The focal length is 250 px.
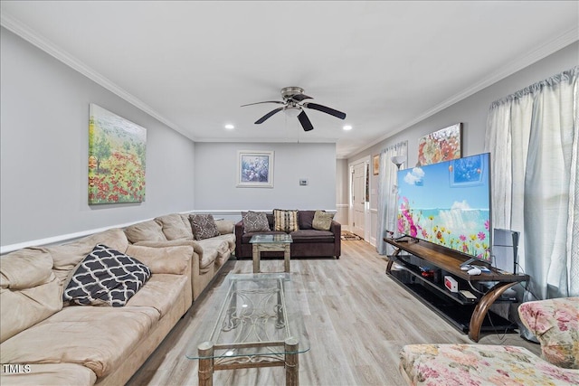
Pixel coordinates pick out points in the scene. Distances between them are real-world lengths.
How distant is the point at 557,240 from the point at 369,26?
2127 millimetres

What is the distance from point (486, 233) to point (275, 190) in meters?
3.97

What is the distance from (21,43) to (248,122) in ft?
8.90

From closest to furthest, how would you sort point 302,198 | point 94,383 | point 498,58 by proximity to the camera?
point 94,383
point 498,58
point 302,198

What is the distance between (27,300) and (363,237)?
20.8 feet

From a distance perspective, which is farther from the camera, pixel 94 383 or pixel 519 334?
pixel 519 334

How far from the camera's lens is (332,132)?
483cm

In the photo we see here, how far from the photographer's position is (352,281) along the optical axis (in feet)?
11.4

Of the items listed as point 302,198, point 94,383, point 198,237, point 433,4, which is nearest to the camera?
point 94,383

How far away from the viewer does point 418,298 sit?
9.27 feet

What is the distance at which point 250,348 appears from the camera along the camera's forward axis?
4.53ft

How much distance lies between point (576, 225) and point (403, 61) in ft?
5.88

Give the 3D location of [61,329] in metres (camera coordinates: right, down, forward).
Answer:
(-1.28, 0.77, 1.41)

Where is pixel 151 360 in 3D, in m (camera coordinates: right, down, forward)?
(-1.01, 1.22, 1.84)

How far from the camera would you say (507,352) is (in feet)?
4.33

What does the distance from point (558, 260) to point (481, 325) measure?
2.58 feet

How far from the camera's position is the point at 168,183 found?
4.20m

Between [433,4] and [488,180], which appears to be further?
[488,180]

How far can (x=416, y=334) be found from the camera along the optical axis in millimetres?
2184

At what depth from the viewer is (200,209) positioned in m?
5.53

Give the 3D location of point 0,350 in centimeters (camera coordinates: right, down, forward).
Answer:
(-141, 77, 123)

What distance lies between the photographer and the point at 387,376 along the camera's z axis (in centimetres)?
170
